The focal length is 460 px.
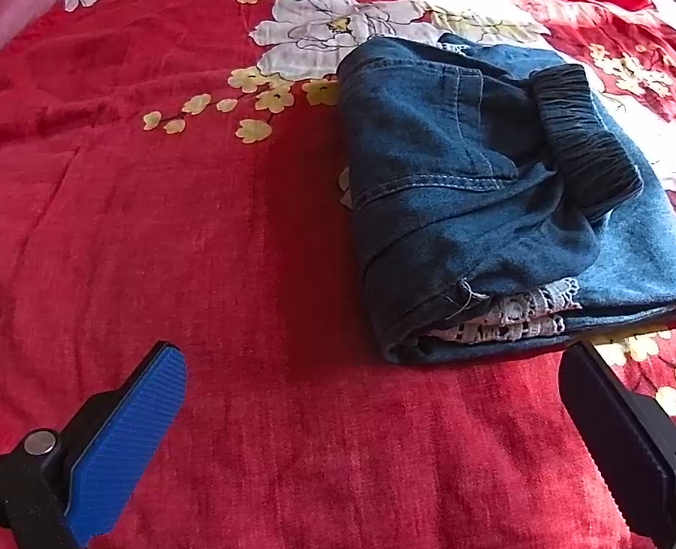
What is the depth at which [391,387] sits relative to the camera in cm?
18.8

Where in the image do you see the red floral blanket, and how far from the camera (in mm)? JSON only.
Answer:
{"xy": [221, 269], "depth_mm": 219}

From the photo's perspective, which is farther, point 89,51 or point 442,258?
point 89,51

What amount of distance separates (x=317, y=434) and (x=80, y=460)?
0.120 metres

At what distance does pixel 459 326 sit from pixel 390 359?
0.032m

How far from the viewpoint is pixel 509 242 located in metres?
0.168

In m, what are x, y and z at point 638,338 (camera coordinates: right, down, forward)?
(0.149, 0.037, 0.196)

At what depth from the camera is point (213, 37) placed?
33.2 centimetres

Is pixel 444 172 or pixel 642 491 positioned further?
pixel 444 172

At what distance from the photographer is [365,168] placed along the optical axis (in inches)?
8.01

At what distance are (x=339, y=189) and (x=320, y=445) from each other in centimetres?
13.5

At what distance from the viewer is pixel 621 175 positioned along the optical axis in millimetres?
170

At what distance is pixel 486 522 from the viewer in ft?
0.517

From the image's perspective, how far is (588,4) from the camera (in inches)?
16.64

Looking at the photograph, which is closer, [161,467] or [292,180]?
[161,467]

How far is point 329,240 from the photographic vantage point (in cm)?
22.9

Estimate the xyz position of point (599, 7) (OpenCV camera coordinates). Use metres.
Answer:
(0.312, -0.313, 0.418)

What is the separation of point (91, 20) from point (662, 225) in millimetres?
519
